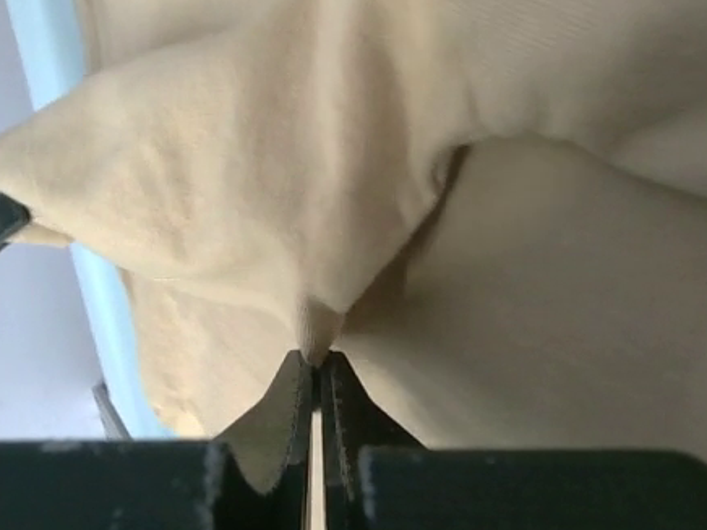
(1) Compare the depth of pixel <638, 96> and pixel <310, 18>; which is closer to the camera?
Solution: Pixel <638, 96>
(2) In the actual world, pixel <396, 305> is how far from pixel <638, 96>? Measure in m.
Solution: 0.083 m
(3) Quick one: depth of pixel <479, 516>? Measure in m.
Solution: 0.038 m
(4) does the camera sit more than 0.067 m from pixel <412, 219>
Solution: Yep
(5) Give me the depth of pixel <694, 240>. Measure in m.
Solution: 0.116 m
(6) In this picture, how far from the camera is pixel <396, 305>? Measure in m.
Solution: 0.171 m
